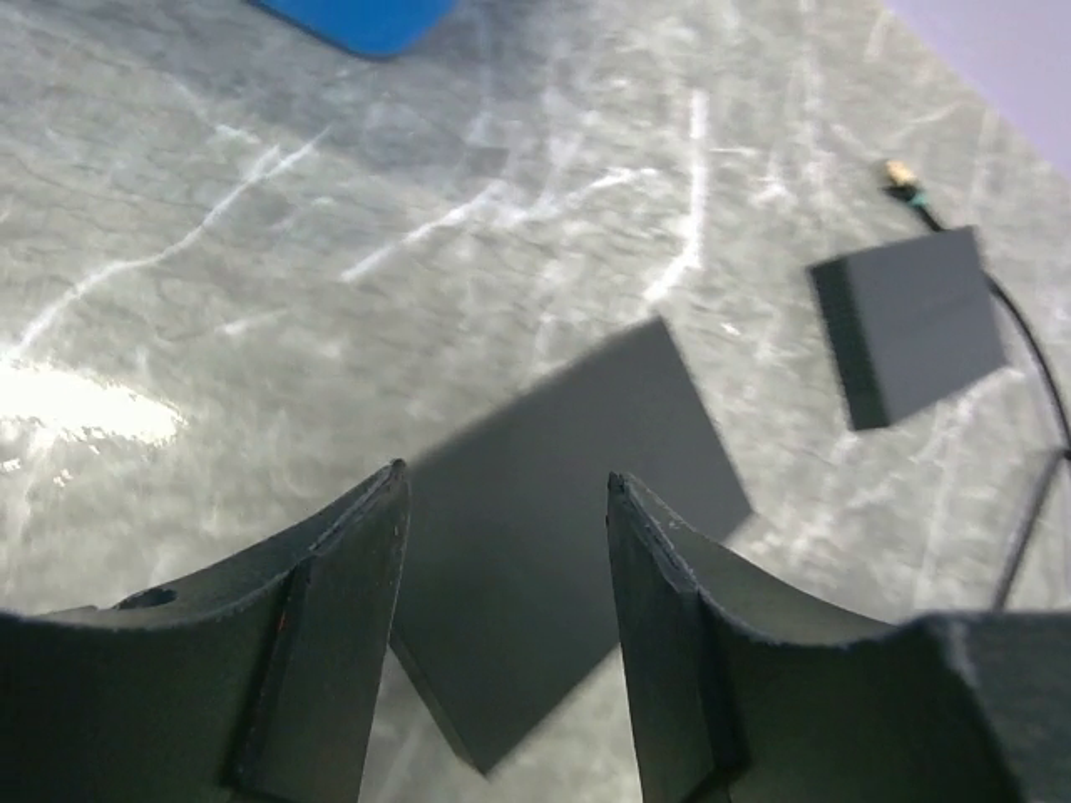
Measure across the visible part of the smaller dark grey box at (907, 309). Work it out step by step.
Physical span: about 9.5 cm
Endpoints: (890, 245), (933, 401)
Span in pixels = sqrt((933 - 890)^2 + (401 - 245)^2) = 162 px
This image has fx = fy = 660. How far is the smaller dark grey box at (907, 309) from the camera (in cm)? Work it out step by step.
Depth = focal length * physical span / span in pixels = 660 * 9.5 / 162 = 38.7 cm
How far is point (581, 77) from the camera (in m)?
0.30
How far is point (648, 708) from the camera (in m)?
0.10
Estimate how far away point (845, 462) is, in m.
0.37
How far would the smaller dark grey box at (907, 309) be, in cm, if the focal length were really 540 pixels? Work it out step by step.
Depth = focal length * physical span / span in pixels = 540 * 9.5 / 162 = 31.7 cm
